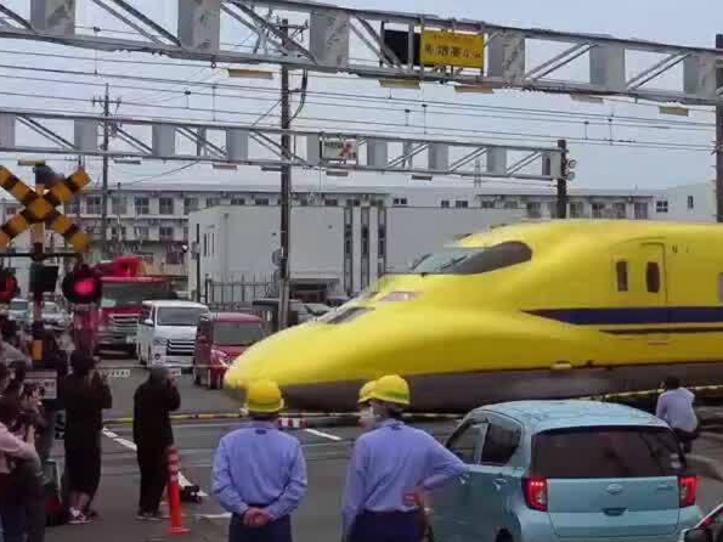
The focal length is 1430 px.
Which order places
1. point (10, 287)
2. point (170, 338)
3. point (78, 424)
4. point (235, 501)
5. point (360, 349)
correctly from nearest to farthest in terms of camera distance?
point (235, 501) → point (10, 287) → point (78, 424) → point (360, 349) → point (170, 338)

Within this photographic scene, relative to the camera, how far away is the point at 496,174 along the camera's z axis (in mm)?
41169

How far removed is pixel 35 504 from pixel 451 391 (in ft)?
28.9

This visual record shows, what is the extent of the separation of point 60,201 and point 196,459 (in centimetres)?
444

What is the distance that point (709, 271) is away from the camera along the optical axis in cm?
2393

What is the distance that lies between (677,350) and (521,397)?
11.7 feet

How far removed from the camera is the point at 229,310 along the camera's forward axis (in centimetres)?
4651

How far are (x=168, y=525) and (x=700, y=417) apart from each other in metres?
14.0

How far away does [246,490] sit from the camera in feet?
26.9

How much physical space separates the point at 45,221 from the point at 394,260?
4178 centimetres

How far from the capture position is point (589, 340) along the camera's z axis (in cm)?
2225

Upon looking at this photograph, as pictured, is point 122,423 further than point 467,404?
Yes

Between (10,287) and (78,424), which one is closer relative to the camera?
(10,287)

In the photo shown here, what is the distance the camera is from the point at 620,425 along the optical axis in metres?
11.2

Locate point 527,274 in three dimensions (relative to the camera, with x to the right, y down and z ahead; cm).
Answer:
(258, 5, 2201)

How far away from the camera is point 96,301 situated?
18.1m

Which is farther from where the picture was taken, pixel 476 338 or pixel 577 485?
pixel 476 338

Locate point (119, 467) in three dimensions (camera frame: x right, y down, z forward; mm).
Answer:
(-3493, 2836, 20735)

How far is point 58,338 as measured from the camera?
24001 mm

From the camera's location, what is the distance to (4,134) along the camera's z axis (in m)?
33.9

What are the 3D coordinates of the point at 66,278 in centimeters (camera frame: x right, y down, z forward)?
(-357, 9, 1733)

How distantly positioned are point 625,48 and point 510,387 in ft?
23.6

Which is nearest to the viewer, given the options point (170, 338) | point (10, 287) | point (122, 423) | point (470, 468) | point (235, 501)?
point (235, 501)
